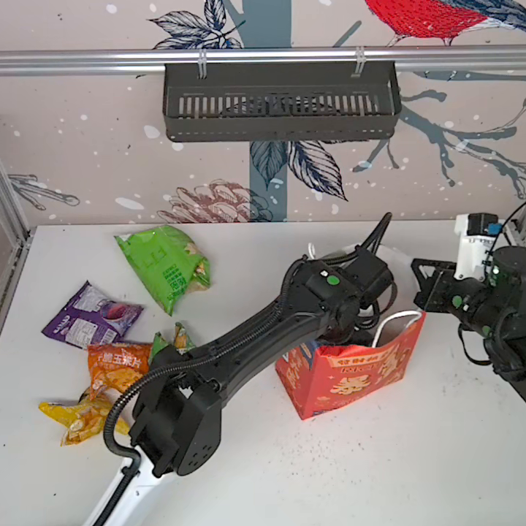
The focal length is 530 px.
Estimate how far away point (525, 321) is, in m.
0.616
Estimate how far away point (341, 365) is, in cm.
75.1
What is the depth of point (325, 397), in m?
0.847
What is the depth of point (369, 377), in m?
0.799
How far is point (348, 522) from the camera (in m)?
0.827
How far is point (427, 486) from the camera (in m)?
0.860
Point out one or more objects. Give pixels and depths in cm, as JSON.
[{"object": "purple snack packet", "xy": [88, 319], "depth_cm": 102.0}, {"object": "bright green chips bag", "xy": [173, 265], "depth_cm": 106.4}]
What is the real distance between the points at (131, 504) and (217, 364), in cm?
19.4
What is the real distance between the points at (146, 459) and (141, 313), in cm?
48.5
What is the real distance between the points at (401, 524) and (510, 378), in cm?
37.4
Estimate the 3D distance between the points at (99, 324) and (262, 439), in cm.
37.4
